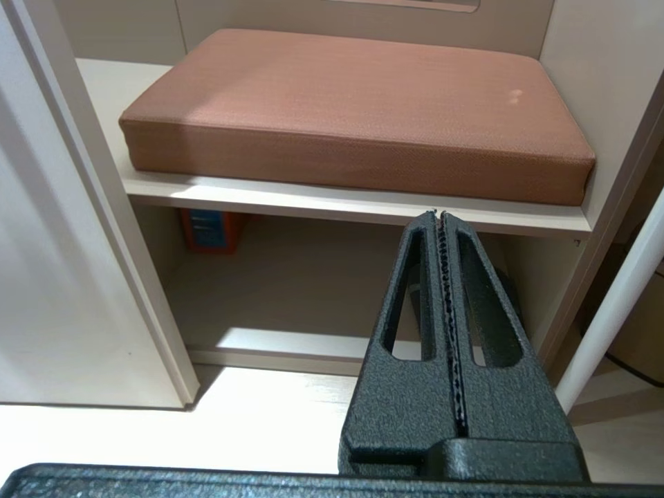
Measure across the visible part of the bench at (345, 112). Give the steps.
True size ≈ 67.6 cm
Endpoints: (141, 95), (581, 132)
Size in pixels = √((581 − 141)² + (132 − 95)²) = 442 px
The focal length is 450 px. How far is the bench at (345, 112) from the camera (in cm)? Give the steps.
Depth = focal length × true size / size in pixels = 450 × 67.6 / 442 = 68.8 cm
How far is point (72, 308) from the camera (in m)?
0.657
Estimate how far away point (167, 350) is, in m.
0.734
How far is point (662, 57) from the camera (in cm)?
49.8
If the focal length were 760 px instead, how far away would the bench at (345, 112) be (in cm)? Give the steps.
Depth = focal length × true size / size in pixels = 760 × 67.6 / 442 = 116.2 cm
